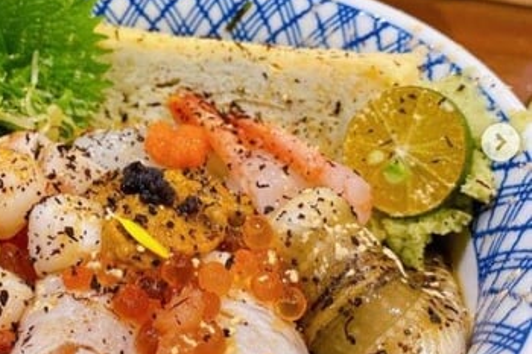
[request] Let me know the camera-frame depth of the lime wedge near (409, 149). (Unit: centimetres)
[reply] 29.7 cm
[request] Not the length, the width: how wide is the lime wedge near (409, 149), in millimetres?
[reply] 30 mm
